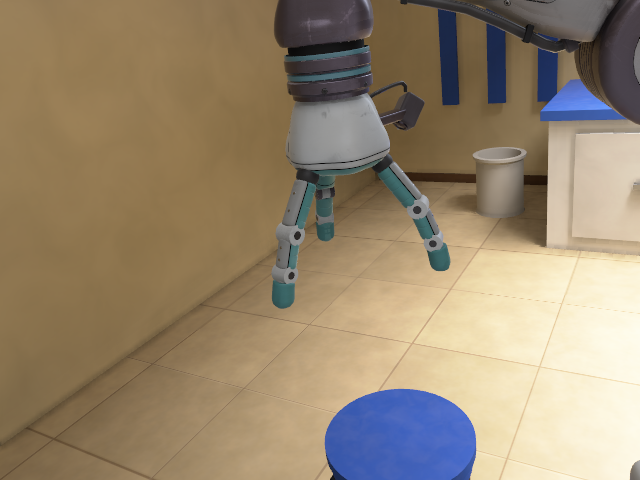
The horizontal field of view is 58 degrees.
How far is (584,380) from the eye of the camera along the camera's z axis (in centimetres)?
241.6

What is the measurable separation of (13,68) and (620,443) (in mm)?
2819

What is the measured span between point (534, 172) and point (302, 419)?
10.840ft

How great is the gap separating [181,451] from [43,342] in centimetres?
87.5

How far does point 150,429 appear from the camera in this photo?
2487mm

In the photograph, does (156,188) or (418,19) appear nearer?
(156,188)

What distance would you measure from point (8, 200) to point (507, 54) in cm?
375.1

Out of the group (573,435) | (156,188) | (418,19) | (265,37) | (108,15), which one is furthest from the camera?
(418,19)

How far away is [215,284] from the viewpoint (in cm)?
366.4

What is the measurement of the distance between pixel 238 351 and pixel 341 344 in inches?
21.26

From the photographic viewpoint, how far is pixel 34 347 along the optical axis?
102.98 inches

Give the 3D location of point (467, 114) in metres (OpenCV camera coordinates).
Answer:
(1.259, -1.071, 4.893)

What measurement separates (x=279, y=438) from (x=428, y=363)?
0.79m

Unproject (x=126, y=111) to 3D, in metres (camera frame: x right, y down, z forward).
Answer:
(-0.997, -0.662, 2.952)

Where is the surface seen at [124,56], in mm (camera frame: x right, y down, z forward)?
(-994, -933, 2913)

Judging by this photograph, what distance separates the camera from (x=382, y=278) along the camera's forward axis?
3.56m

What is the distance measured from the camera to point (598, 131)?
3248 millimetres

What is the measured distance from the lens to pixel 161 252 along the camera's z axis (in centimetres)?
324.1

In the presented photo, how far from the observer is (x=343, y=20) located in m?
0.36

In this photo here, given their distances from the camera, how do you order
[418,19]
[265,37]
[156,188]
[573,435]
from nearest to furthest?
[573,435] → [156,188] → [265,37] → [418,19]

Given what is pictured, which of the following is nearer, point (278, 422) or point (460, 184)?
point (278, 422)

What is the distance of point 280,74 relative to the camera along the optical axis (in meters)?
4.09

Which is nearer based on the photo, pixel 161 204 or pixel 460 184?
pixel 161 204
